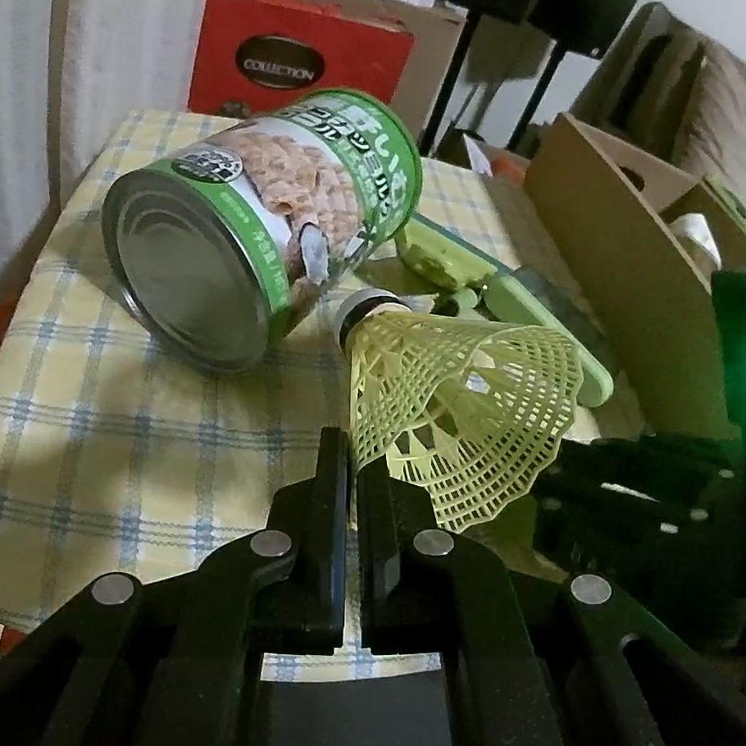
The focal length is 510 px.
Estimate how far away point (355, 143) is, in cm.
23.3
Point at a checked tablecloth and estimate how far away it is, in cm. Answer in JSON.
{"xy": [124, 442], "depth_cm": 19.5}
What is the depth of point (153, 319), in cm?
23.4
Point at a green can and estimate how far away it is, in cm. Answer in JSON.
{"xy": [263, 229], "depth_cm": 18.0}
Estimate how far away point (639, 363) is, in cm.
30.4
